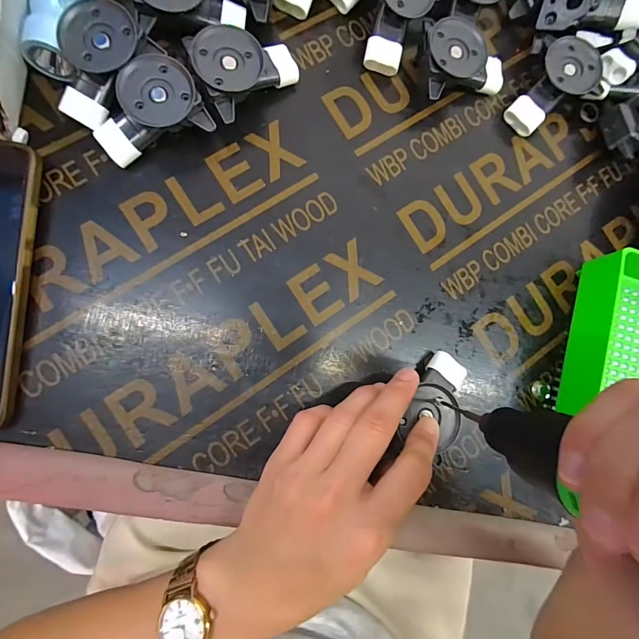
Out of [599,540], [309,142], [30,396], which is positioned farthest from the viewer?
[309,142]

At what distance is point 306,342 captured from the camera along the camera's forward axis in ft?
0.768

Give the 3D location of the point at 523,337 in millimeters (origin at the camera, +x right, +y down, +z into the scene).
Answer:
(151, 14, 259)

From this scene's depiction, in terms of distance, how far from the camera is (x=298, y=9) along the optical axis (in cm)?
24.6

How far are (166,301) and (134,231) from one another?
49 mm

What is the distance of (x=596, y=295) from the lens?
240mm

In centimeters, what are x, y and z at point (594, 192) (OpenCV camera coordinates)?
(21.9, -10.1, 27.8)

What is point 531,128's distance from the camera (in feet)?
0.866

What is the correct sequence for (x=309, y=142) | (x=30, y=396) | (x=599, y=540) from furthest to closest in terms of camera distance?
(x=309, y=142) → (x=30, y=396) → (x=599, y=540)

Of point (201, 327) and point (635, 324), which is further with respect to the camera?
point (635, 324)

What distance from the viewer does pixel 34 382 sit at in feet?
0.678

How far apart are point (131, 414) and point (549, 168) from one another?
13.73 inches

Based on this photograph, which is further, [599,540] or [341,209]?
[341,209]

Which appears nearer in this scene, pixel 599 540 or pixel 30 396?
pixel 599 540

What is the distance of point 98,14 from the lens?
0.202 metres

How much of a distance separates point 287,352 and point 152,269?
0.101 m

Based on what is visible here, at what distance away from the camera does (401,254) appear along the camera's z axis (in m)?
0.250

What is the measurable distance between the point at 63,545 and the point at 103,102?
0.538 m

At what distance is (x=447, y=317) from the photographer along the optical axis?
25.1 centimetres

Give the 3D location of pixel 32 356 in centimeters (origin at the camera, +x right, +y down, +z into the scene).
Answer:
(-17.1, 2.2, 20.7)

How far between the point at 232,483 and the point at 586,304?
26.8 centimetres

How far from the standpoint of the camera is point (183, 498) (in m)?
0.208

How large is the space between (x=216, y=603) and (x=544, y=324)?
276 millimetres
